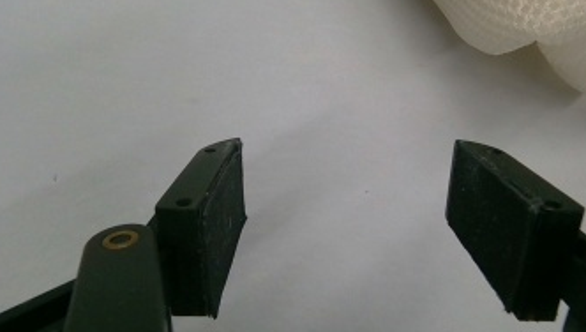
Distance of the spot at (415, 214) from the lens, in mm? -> 166 mm
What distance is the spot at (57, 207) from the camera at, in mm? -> 143 mm
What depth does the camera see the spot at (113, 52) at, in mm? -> 165 mm
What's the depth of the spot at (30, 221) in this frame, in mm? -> 140 mm
